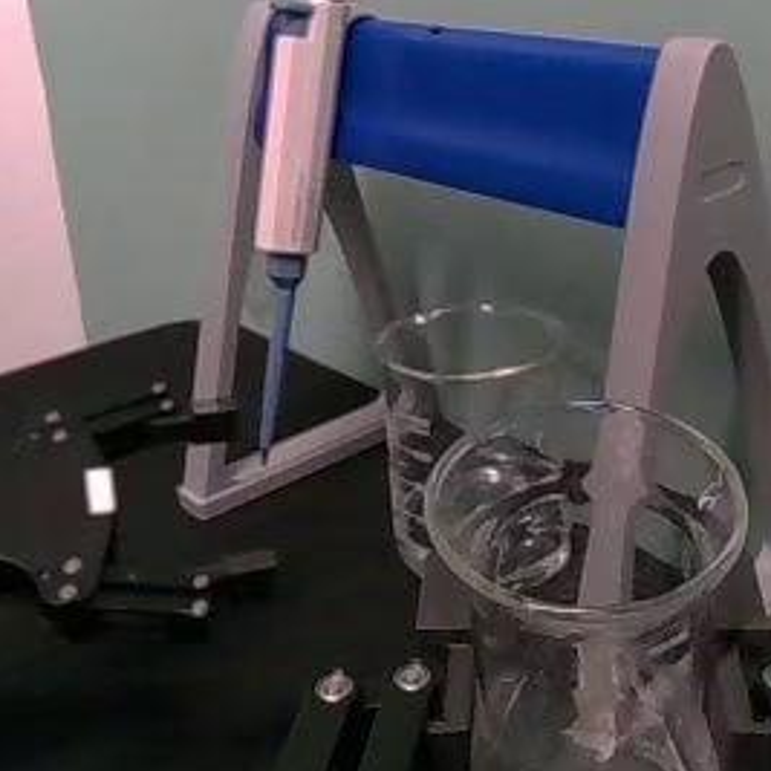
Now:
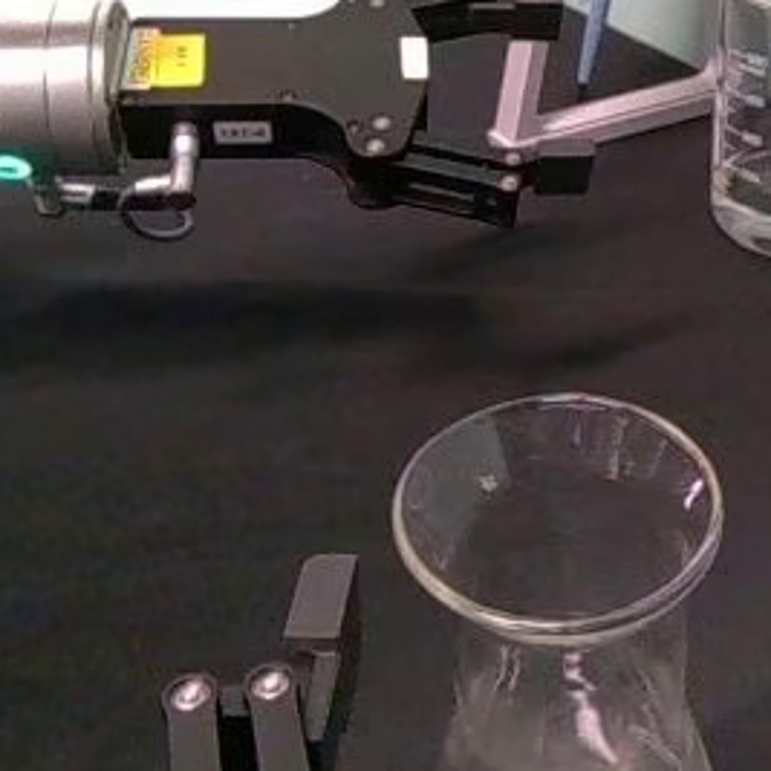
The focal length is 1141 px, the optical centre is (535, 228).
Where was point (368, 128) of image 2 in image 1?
[58, 574]
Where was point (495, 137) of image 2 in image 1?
[185, 496]
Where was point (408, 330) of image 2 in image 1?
[109, 733]
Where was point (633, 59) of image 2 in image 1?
[313, 379]
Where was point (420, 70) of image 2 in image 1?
[106, 502]
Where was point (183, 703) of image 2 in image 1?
on the gripper
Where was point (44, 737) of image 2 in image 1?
out of view
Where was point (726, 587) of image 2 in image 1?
out of view
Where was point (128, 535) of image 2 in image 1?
out of view
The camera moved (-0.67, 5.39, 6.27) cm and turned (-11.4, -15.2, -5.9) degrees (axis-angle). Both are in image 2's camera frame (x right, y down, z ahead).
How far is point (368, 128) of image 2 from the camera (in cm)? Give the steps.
Match in image 1: (58, 574)
Lens distortion: small
Without the rotation = (58, 574) rotated by (11.4, 15.2, 5.9) degrees = (377, 291)
Parallax in y = 291 - 128 = 163 px
Pixels from centre = 291 - 228 = 63 px
Depth = (focal length * move down - pixels from centre * move ahead) / parallax = (1141 * 5.39 - 63 * 6.27) / 163 = (6149.99 - 395.01) / 163 = 5754.98 / 163 = 35.3 cm
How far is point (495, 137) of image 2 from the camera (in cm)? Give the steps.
Match in image 1: (185, 496)
Lens distortion: small
Without the rotation = (185, 496) rotated by (11.4, 15.2, 5.9) degrees = (490, 237)
Parallax in y = 237 - 137 = 100 px
Pixels from centre = 237 - 228 = 9 px
Depth = (focal length * move down - pixels from centre * move ahead) / parallax = (1141 * 5.39 - 9 * 6.27) / 100 = (6149.99 - 56.43) / 100 = 6093.56 / 100 = 60.9 cm
